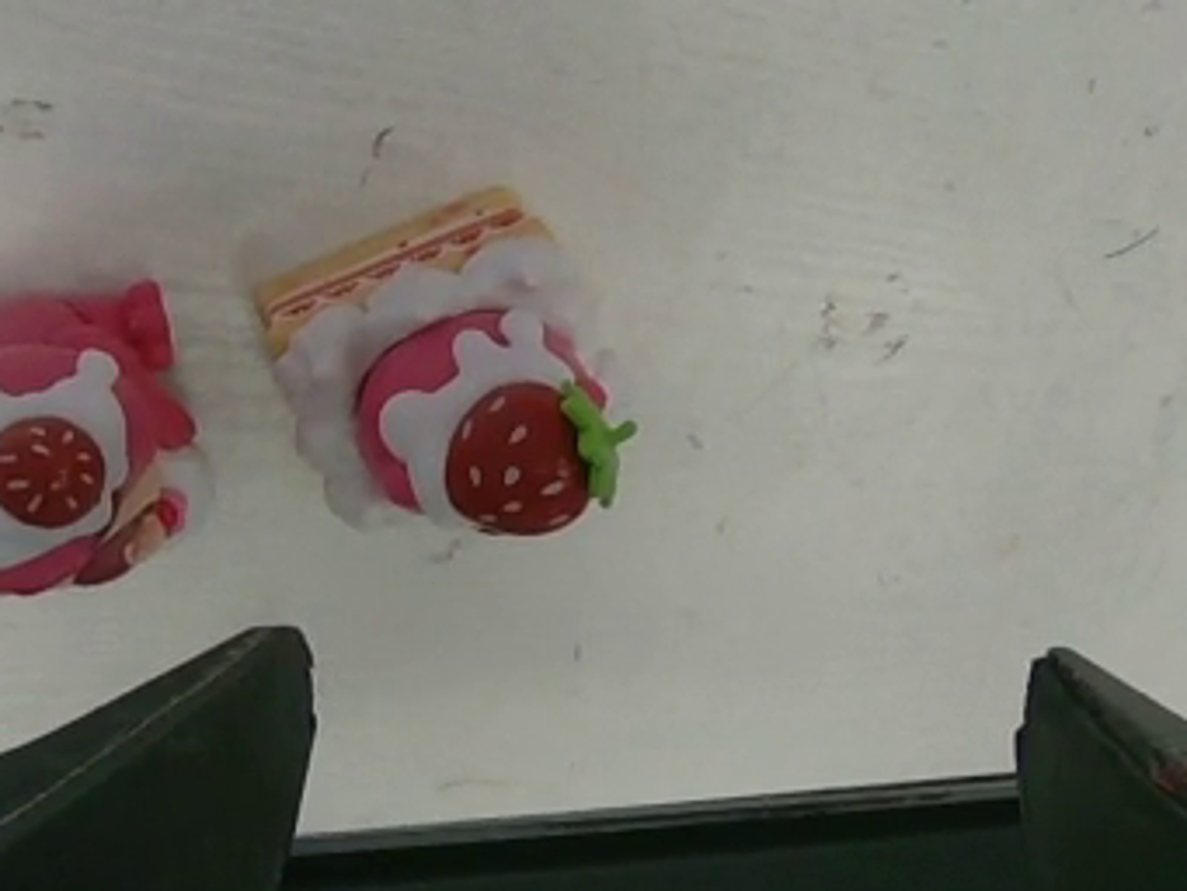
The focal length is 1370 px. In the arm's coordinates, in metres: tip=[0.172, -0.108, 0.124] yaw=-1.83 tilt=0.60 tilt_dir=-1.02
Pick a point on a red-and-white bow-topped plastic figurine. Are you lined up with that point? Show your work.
Red-and-white bow-topped plastic figurine: at (36, 447)
Where the gripper would land if it went straight down: (535, 508)
Offset right in the image ≈ -0.058 m
Offset up in the image ≈ 0.016 m
Image right, in the arm's axes = (cos(yaw), sin(yaw)) = (cos(-1.83), sin(-1.83)) = (-0.256, -0.967)
Image up, in the arm's axes = (-sin(yaw), cos(yaw)) = (0.967, -0.256)
Move = offset right · image right + offset up · image up = -0.058 · (-0.256, -0.967) + 0.016 · (0.967, -0.256) = (0.030, 0.052) m
Goal = tip + move = (0.172, -0.108) + (0.030, 0.052) = (0.202, -0.056) m
Length of the move = √(0.030² + 0.052²) = 0.060 m
Lined up (within 0.02 m)? 0.060 ≥ 0.02, so no
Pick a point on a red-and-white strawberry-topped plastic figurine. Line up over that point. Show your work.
Red-and-white strawberry-topped plastic figurine: at (468, 401)
Where the gripper would land if it went straight down: (535, 508)
Offset right in the image ≈ -0.004 m
Offset up in the image ≈ 0.010 m
Image right, in the arm's axes = (cos(yaw), sin(yaw)) = (cos(-1.83), sin(-1.83)) = (-0.256, -0.967)
Image up, in the arm's axes = (-sin(yaw), cos(yaw)) = (0.967, -0.256)
Move = offset right · image right + offset up · image up = -0.004 · (-0.256, -0.967) + 0.010 · (0.967, -0.256) = (0.011, 0.001) m
Goal = tip + move = (0.172, -0.108) + (0.011, 0.001) = (0.183, -0.107) m
Length of the move = √(0.011² + 0.001²) = 0.011 m
Lined up to begin with (within 0.02 m)? 0.011 < 0.02, so yes
